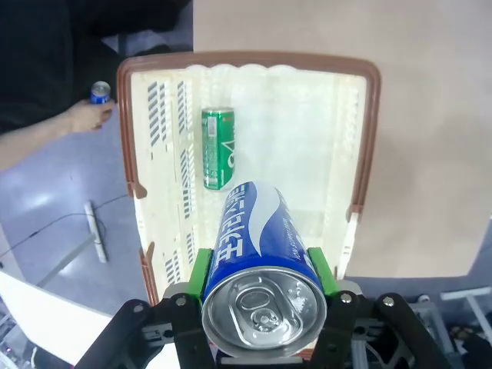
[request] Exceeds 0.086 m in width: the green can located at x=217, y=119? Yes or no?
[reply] No
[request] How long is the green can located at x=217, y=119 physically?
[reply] About 0.129 m
